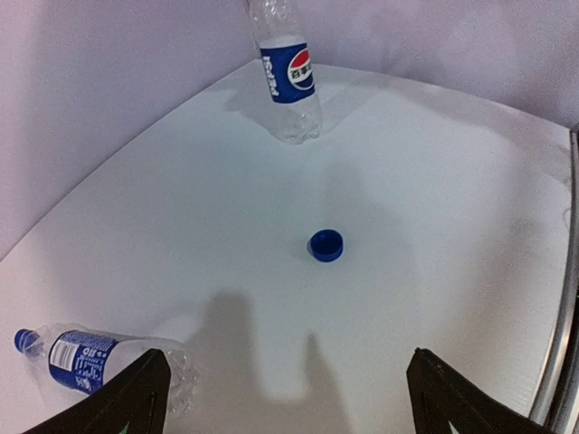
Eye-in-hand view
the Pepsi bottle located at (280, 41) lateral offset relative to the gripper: left: 1 cm
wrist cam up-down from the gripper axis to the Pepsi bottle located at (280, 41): up: 13 cm
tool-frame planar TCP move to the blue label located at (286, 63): left: 0 cm, up: 10 cm
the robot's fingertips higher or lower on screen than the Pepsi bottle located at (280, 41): lower
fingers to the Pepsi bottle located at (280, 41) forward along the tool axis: 30 cm
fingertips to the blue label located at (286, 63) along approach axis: 30 cm
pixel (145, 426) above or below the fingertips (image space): below
